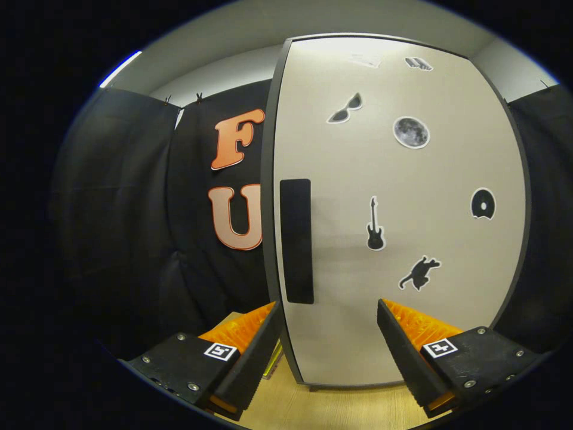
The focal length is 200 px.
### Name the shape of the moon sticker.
Round

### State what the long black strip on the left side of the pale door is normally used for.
Pulling the door open

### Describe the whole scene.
A pale door panel with a dark frame and a black handle fills the middle of the view, decorated with stickers including a guitar, sunglasses and a moon. Black curtains hang around it, with the orange letters F and U on the left. Two gripper fingers with orange pads reach in from the bottom, above a light wood-look surface.

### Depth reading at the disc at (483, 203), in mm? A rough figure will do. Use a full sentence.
By my estimate, the disc at (483, 203) is 135 millimeters from the camera.

